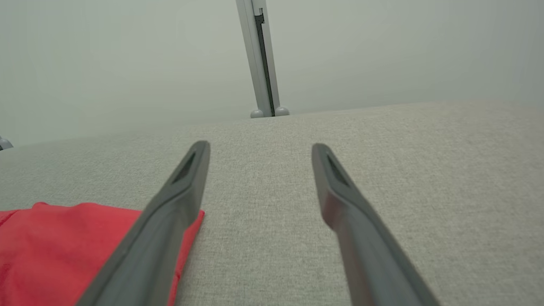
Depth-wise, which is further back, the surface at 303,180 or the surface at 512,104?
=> surface at 512,104
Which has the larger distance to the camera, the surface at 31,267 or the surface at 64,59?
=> surface at 64,59
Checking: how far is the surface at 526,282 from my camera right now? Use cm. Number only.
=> 17.5
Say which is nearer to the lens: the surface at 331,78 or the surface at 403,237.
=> surface at 403,237
